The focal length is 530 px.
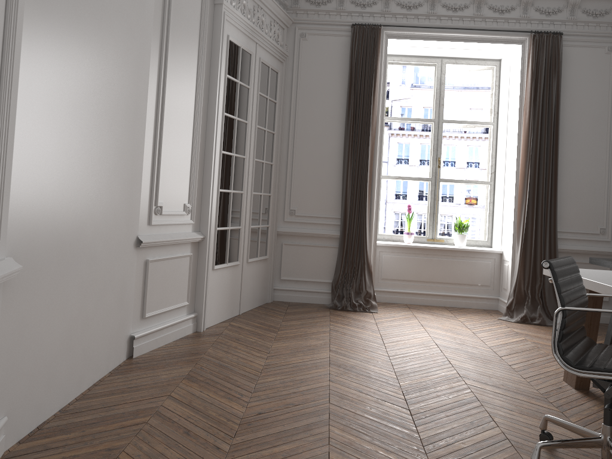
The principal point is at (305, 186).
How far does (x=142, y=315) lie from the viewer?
368cm

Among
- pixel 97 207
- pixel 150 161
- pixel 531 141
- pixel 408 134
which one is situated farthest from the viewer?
pixel 408 134

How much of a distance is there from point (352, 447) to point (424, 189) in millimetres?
7291

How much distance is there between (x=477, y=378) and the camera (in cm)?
356

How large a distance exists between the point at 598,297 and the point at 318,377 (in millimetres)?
1841

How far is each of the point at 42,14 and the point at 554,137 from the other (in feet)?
16.8

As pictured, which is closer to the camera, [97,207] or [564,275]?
[564,275]

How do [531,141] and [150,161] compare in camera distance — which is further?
[531,141]

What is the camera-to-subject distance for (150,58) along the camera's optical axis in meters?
3.63

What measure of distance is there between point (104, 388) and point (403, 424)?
166 cm

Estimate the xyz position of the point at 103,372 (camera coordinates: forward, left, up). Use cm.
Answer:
(315, 121, -111)

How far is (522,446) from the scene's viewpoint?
8.33 ft

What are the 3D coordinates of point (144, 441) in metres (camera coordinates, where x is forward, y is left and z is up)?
(2.36, 0.72, -1.14)

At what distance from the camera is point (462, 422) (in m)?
2.78

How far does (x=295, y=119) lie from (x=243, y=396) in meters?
3.56

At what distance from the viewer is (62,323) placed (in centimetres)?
262

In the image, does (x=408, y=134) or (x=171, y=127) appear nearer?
(x=171, y=127)

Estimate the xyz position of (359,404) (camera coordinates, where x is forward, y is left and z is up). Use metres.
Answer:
(2.96, -0.30, -1.22)

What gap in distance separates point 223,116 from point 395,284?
2.98 meters

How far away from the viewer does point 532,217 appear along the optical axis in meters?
5.65

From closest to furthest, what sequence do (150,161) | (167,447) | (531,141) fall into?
(167,447), (150,161), (531,141)

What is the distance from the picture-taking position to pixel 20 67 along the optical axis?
215cm

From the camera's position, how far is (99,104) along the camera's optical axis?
9.48ft
